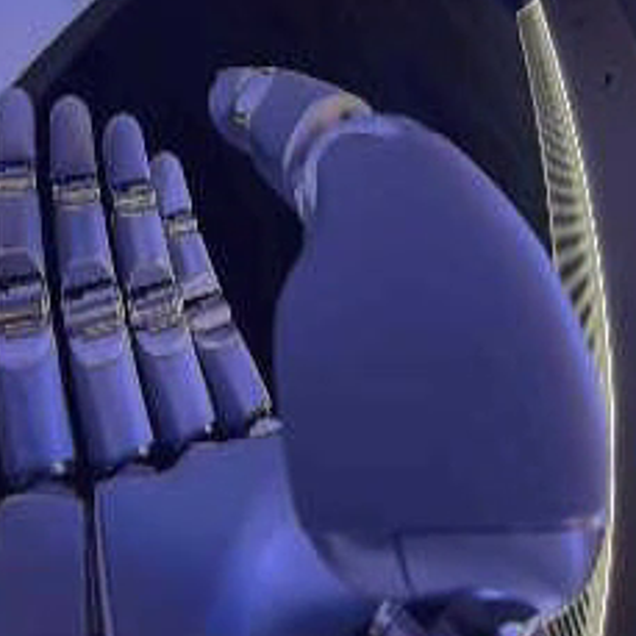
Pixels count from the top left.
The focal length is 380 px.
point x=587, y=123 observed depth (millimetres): 1759
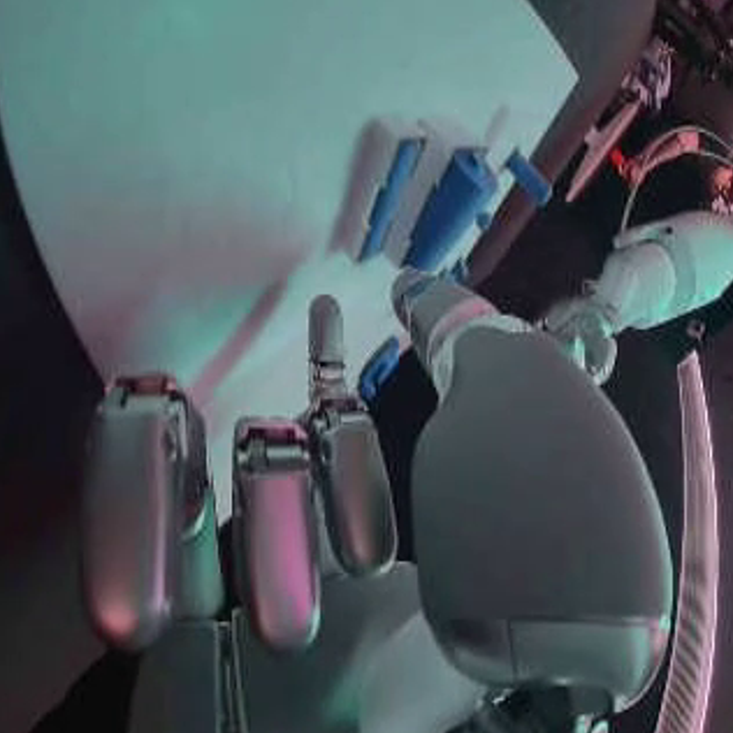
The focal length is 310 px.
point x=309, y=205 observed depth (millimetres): 115
